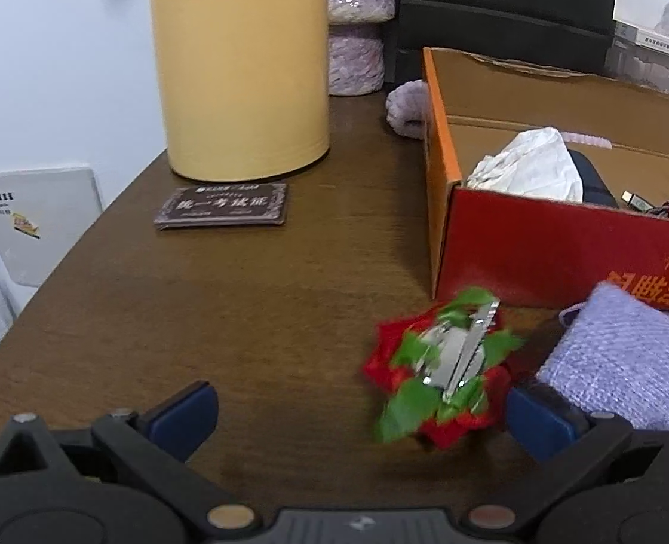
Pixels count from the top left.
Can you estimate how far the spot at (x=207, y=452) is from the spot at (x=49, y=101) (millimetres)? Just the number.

805

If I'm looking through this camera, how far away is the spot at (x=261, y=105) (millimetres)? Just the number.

294

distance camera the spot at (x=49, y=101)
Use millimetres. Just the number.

664

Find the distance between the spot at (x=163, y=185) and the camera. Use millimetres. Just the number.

329

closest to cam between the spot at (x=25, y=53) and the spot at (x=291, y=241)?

spot at (x=291, y=241)

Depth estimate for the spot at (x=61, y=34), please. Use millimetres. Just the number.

582

